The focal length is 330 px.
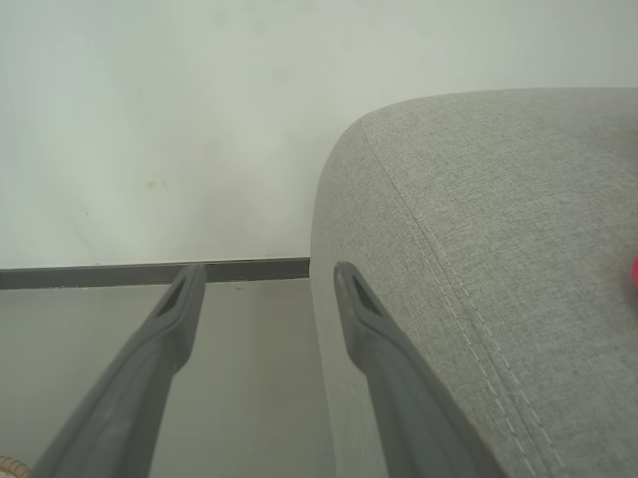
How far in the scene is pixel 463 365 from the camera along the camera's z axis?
0.137 meters

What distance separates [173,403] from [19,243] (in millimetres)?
398

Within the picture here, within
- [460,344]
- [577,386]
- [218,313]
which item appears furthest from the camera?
[218,313]

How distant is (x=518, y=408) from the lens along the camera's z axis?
11.6 cm

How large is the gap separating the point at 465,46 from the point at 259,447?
0.532 meters

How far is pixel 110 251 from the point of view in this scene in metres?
0.530

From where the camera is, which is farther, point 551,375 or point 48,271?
point 48,271

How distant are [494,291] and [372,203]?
115 mm

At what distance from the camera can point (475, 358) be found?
0.445 ft

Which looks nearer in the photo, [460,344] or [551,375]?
[551,375]

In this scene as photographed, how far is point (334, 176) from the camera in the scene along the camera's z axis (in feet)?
1.095

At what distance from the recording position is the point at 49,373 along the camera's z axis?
0.433 m

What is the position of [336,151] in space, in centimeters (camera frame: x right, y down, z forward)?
(1.8, -9.3, 36.2)

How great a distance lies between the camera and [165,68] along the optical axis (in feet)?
1.250

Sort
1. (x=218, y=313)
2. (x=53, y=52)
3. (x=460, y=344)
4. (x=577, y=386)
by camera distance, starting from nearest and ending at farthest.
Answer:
1. (x=577, y=386)
2. (x=460, y=344)
3. (x=53, y=52)
4. (x=218, y=313)

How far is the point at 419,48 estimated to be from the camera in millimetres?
394

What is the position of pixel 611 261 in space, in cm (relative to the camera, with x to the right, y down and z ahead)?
(12.2, 1.0, 14.5)

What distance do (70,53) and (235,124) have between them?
0.673 feet

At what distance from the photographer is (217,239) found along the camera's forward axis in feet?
1.757

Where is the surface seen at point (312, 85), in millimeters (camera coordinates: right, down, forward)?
(-9, -185, 409)

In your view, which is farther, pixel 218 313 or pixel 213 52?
pixel 218 313

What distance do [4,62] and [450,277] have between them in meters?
0.533

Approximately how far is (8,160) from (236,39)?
0.372 meters
